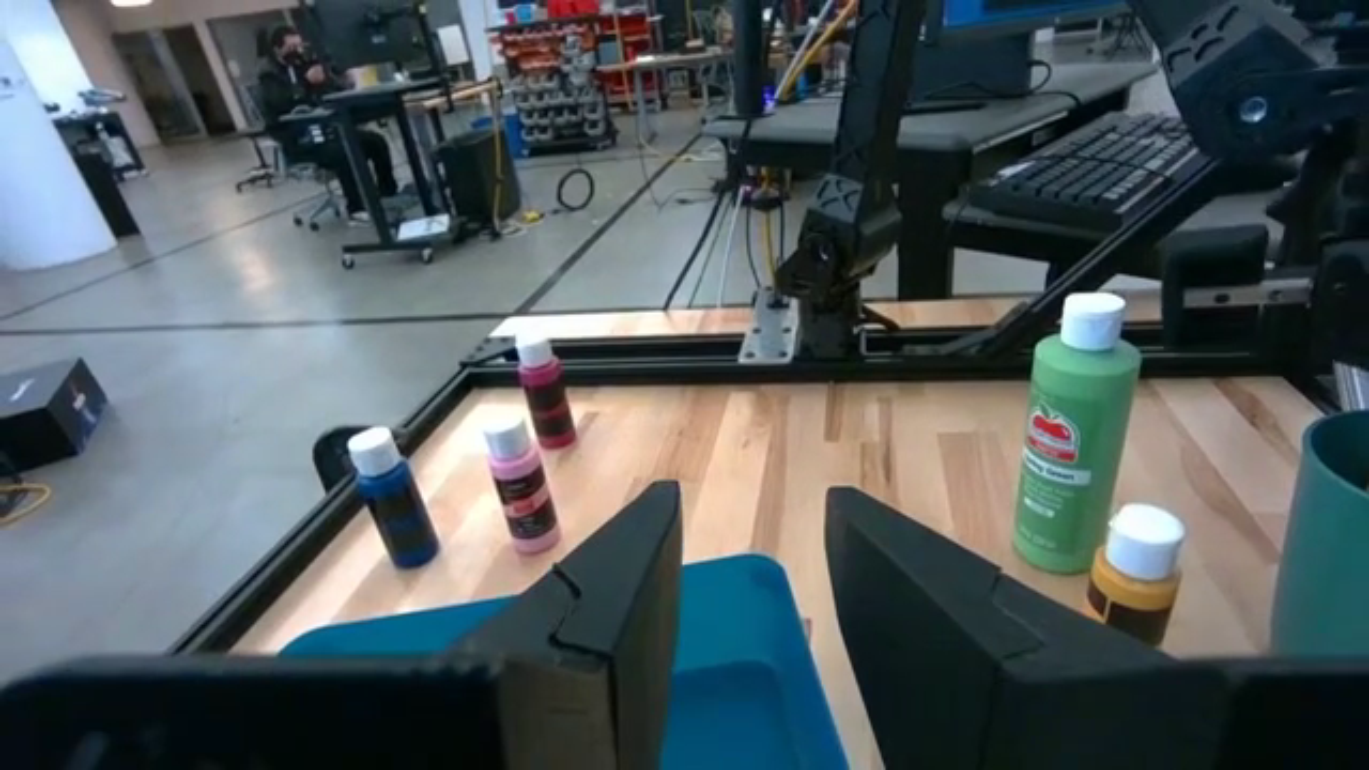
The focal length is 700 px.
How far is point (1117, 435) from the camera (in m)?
0.359
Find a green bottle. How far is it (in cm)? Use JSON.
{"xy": [1085, 364], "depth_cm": 34.6}
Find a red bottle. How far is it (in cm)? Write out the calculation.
Location: (540, 364)
Edges: (532, 334), (557, 447)
Size in the image = sqrt((557 - 532)^2 + (447 - 334)^2) = 116 px
Real size ≈ 10.1 cm
Depth = focal length * real size / size in the image = 700 * 10.1 / 116 = 60.9 cm
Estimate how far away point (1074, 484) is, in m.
0.373
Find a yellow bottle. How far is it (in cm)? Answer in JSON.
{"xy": [1134, 576], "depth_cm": 29.8}
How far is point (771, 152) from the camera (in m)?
1.000
